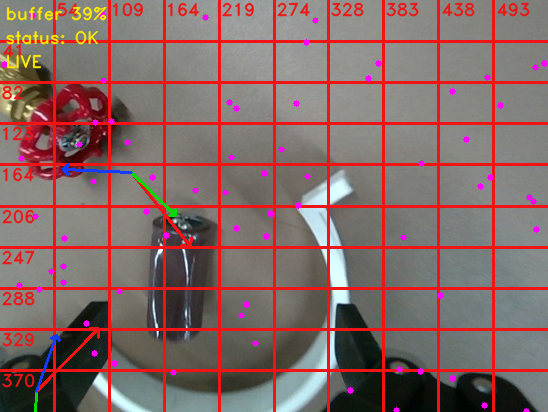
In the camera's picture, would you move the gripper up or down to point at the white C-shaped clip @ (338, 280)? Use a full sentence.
To be aimed dead at the white C-shaped clip @ (338, 280), I should move in my camera view up.
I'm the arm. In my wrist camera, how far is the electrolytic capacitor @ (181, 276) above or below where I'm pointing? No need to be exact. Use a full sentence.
Viewed through the wrist-mounted camera, the electrolytic capacitor @ (181, 276) is displaced vertically from the gripper's boresight by 11 millimetres up.
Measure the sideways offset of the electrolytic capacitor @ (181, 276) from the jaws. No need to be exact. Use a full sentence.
Compared with the fingertips, the electrolytic capacitor @ (181, 276) sits off to the side by 23 millimetres to the left.
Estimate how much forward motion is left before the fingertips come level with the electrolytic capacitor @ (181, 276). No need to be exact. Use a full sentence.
Counting only the direction the gripper points, the electrolytic capacitor @ (181, 276) is ahead of the jaw tips by 30 millimetres.
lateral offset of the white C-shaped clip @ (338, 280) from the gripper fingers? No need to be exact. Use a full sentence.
The arm's lateral step to align the jaws with the white C-shaped clip @ (338, 280) is 54 millimetres to the right.
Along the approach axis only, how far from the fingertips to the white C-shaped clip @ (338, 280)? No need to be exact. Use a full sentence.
The axial distance from the jaws to the white C-shaped clip @ (338, 280) is 16 millimetres.
